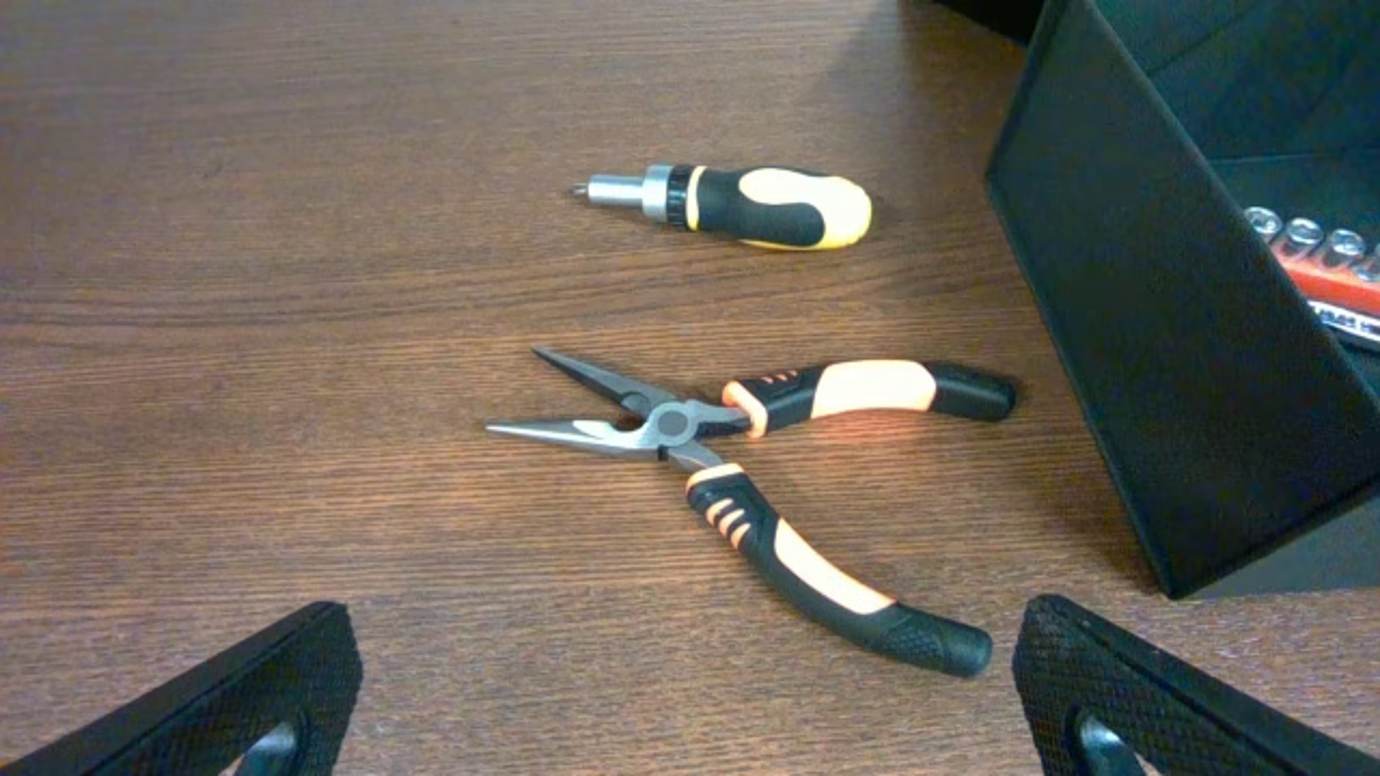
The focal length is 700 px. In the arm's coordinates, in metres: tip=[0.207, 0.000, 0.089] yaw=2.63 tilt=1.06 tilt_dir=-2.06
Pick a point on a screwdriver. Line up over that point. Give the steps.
Screwdriver: at (788, 208)
Where the gripper would land: (702, 744)
Offset right in the image ≈ 0.032 m
Offset up in the image ≈ 0.169 m
Image right, in the arm's axes = (cos(yaw), sin(yaw)) = (cos(2.63), sin(2.63)) = (-0.872, 0.490)
Image up, in the arm's axes = (-sin(yaw), cos(yaw)) = (-0.490, -0.872)
Move = offset right × image right + offset up × image up = 0.032 × (-0.872, 0.490) + 0.169 × (-0.490, -0.872) = (-0.111, -0.132) m
Target = tip + move = (0.207, 0.000) + (-0.111, -0.132) = (0.096, -0.132) m
Length of the move = √((-0.111)² + (-0.132)²) = 0.172 m
Lined up already (within 0.02 m)? 0.172 ≥ 0.02, so no
